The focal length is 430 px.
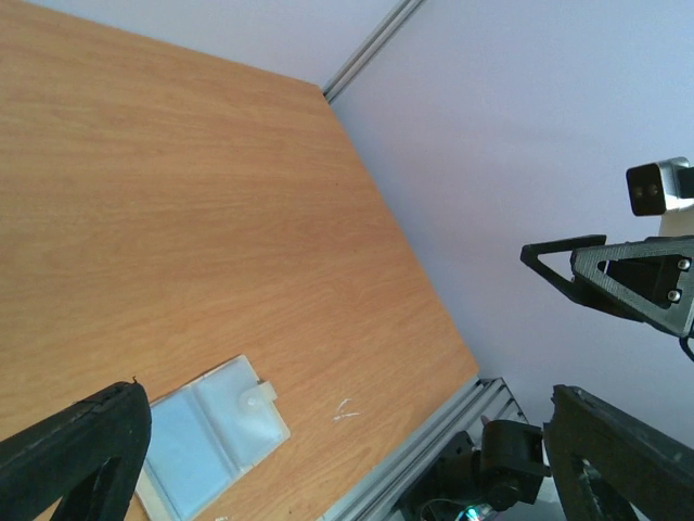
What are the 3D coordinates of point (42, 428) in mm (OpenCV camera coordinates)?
(-50, 29, 70)

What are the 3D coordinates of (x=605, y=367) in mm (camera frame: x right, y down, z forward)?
(449, 188, 721)

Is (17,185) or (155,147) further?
(155,147)

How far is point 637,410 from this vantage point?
70.5 centimetres

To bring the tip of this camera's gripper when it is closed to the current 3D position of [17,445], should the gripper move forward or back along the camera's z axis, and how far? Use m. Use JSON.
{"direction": "back", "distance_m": 0.030}

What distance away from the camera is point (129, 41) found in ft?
2.003

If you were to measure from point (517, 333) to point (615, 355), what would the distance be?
6.24 inches

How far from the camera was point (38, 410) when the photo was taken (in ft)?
1.081

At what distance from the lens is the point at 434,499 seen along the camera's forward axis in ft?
1.729

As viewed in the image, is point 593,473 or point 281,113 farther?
point 281,113

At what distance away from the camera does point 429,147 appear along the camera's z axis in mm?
858

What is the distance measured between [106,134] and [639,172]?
0.552 meters

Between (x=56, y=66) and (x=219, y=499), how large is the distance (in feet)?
1.704

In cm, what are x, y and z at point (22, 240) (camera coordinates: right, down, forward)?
(-29.3, -1.5, 38.3)

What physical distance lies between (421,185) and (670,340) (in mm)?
500

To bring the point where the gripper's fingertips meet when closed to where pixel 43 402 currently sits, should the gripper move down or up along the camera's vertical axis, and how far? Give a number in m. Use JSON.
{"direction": "down", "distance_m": 0.082}

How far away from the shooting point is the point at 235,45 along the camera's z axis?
2.454ft

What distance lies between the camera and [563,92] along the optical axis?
70.5 centimetres

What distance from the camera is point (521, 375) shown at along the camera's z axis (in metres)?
0.805

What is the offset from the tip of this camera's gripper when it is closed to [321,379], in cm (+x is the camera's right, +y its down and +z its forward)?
(-2.9, 12.0, 44.1)

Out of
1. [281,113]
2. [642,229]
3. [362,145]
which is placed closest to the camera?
[642,229]

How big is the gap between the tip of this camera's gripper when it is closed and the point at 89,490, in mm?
53

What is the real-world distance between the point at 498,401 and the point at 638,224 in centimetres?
38.6

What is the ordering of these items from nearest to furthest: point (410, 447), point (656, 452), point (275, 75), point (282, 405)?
point (656, 452)
point (282, 405)
point (410, 447)
point (275, 75)

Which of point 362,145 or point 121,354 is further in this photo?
point 362,145

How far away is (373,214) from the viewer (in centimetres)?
82.6

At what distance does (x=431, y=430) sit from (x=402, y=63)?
702 millimetres
